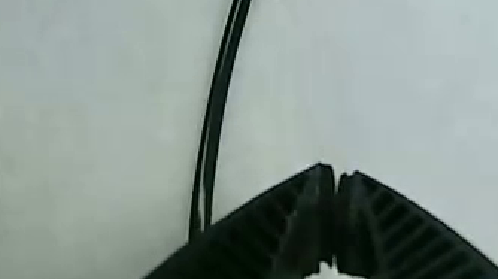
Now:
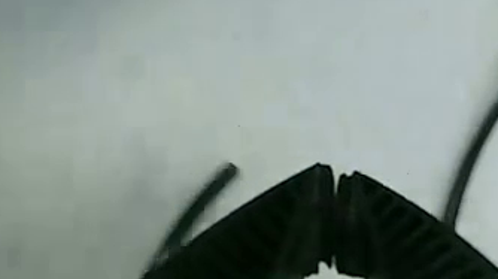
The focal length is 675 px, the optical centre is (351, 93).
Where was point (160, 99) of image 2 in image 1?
out of view
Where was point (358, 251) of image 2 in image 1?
on the gripper
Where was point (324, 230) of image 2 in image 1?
on the gripper
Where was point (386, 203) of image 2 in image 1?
on the gripper
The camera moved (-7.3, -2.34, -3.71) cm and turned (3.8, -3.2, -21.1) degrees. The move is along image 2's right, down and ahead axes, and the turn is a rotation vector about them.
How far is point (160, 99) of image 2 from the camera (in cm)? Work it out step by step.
Same point in image 1: out of view, so can't triangulate
Estimated depth ≈ 24.1 cm
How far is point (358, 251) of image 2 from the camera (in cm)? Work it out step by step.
Same point in image 1: it moves with the camera, so can't triangulate
Estimated depth ≈ 12.0 cm
